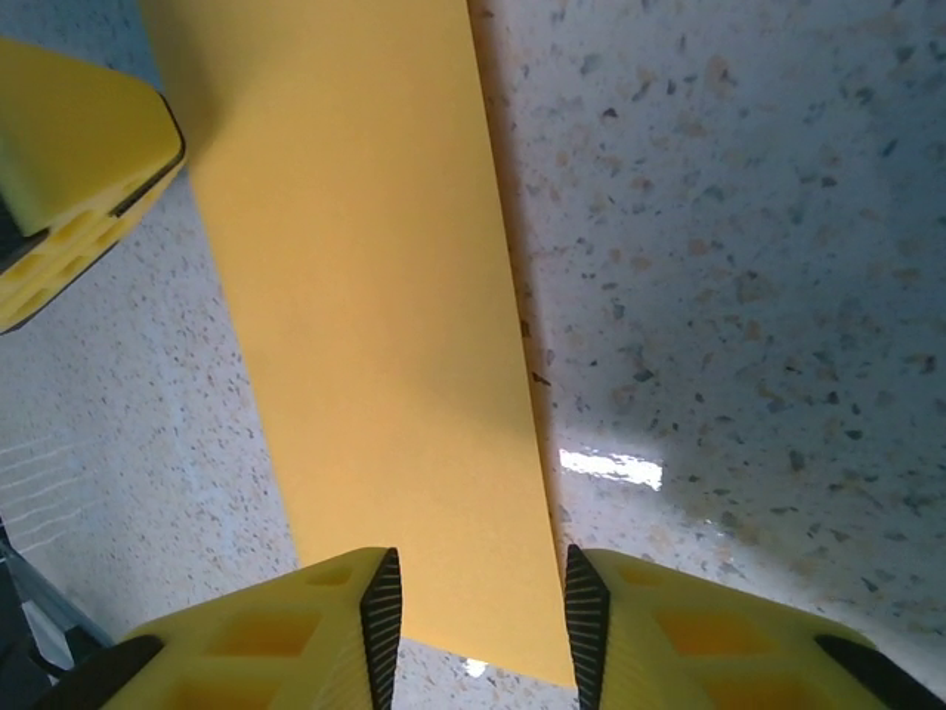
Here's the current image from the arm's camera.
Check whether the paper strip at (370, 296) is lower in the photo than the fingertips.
No.
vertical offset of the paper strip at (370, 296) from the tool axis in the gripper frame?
It's 26 millimeters up.
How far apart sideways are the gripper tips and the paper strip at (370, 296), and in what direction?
Close to 26 millimeters to the left.
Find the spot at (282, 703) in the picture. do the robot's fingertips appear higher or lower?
The robot's fingertips are higher in the picture.
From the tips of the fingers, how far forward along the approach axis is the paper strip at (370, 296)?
I'd say 60 millimeters.
